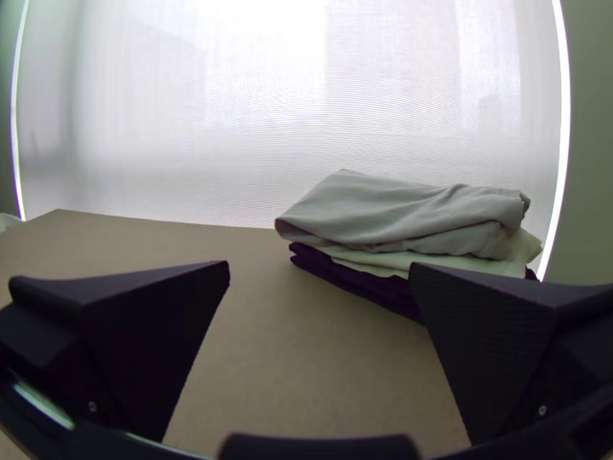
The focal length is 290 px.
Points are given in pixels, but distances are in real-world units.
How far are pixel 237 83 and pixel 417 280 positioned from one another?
595 millimetres

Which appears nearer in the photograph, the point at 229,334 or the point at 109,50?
the point at 229,334

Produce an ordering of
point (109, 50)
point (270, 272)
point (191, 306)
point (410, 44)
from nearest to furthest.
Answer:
point (191, 306), point (270, 272), point (410, 44), point (109, 50)

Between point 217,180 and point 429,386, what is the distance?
0.58 metres

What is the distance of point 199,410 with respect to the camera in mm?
192

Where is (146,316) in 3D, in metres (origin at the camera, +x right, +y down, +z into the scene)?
(-0.039, 0.022, 0.061)

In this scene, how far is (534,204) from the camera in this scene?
556mm

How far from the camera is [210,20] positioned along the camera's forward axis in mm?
511

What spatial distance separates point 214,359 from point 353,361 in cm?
13.0

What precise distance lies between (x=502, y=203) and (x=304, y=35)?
51.1 cm

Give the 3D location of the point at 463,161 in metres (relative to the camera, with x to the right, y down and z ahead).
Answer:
(0.338, -0.141, 0.552)

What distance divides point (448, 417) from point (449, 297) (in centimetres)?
17.3

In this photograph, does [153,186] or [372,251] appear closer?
[372,251]

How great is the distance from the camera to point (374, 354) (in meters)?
0.26

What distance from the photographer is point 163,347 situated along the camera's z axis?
66 mm

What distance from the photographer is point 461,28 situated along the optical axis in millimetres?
450

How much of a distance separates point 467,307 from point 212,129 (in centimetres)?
63.7

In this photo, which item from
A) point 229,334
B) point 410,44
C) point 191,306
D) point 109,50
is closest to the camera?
point 191,306

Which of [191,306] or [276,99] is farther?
[276,99]

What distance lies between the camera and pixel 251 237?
54.7 cm

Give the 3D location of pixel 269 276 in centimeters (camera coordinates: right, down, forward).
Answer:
(-5.2, 6.6, 40.9)

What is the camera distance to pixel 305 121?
0.57 m

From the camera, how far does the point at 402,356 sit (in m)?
0.25
